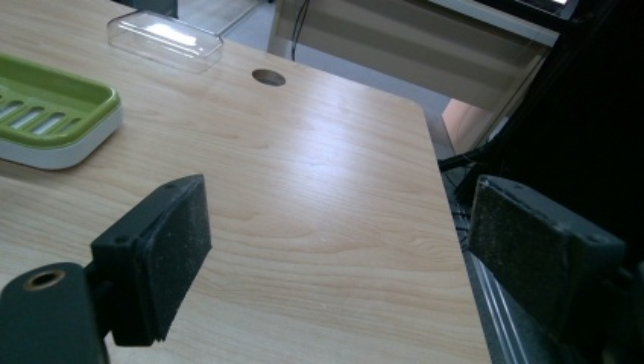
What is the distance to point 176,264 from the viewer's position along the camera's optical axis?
8.0cm

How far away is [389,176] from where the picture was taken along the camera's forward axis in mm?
367

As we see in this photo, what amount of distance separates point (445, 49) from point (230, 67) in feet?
3.31

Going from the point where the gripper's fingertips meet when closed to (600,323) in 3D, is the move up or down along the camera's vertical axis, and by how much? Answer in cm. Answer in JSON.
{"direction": "down", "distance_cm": 2.1}

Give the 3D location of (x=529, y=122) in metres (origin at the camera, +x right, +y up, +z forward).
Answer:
(0.708, 0.207, 1.111)

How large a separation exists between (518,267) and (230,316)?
0.582 feet

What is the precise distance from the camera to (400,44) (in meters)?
1.23

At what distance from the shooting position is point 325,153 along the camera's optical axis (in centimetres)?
36.6

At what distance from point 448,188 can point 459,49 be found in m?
0.56

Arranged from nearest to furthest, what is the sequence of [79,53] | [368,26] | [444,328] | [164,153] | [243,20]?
1. [444,328]
2. [164,153]
3. [79,53]
4. [368,26]
5. [243,20]

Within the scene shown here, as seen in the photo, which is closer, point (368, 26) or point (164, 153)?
point (164, 153)

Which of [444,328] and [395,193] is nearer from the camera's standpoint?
[444,328]

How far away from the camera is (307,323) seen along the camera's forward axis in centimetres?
21.8

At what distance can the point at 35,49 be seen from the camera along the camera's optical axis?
1.182 ft

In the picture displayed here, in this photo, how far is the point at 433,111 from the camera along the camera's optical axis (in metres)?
1.91

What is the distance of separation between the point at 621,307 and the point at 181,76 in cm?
44.3

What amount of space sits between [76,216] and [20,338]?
22.4 centimetres

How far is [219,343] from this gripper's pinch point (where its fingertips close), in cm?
13.9

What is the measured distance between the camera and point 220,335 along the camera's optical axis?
0.20m

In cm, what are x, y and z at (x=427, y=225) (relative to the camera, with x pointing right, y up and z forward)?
(10.5, -4.2, 32.4)

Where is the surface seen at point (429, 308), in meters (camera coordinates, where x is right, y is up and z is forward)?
(0.083, -0.097, 0.252)

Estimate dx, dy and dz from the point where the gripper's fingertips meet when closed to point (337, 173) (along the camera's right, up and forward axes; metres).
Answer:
(0.009, 0.018, 0.233)

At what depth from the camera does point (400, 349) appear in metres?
0.22

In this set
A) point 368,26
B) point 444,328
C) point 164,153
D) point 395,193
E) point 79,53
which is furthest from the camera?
point 368,26

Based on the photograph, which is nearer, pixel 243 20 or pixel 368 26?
pixel 368 26

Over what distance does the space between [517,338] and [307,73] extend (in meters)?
1.08

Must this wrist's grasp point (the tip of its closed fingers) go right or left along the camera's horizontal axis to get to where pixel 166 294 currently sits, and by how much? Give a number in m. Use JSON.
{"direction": "left", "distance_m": 0.044}
